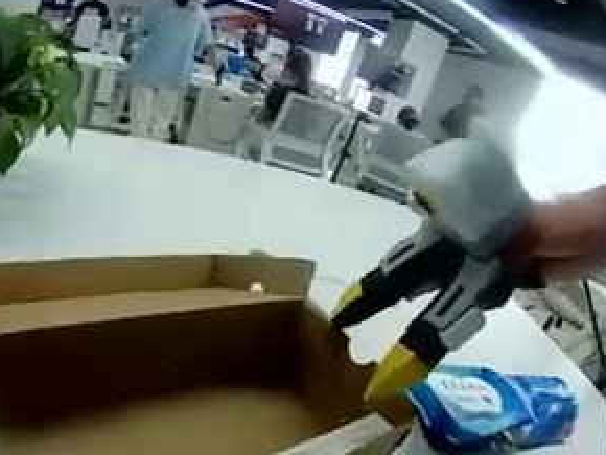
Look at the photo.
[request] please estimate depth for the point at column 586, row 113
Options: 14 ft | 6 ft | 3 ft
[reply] 14 ft
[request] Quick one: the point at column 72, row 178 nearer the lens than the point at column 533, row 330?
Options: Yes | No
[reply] Yes
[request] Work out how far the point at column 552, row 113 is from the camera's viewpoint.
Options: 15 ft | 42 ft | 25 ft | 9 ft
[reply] 15 ft
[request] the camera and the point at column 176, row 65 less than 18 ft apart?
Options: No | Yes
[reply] Yes
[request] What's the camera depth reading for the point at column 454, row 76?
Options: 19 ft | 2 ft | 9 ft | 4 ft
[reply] 19 ft
